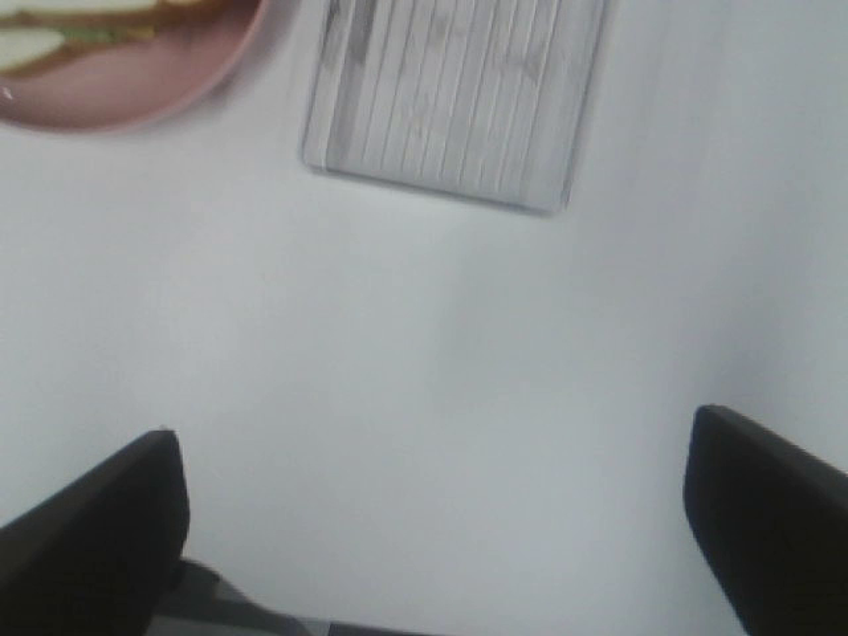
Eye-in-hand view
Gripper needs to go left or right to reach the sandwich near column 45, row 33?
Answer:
Left.
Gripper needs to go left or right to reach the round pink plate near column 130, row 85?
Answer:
Left.
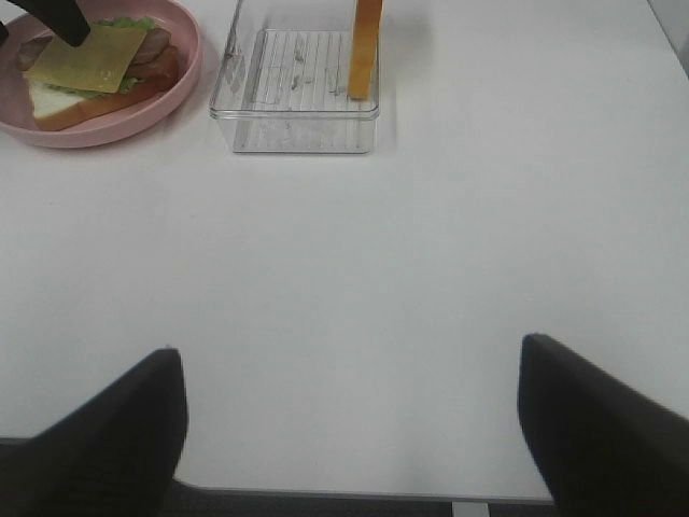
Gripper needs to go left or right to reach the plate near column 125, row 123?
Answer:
Left.
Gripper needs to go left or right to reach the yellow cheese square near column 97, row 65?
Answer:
Left.
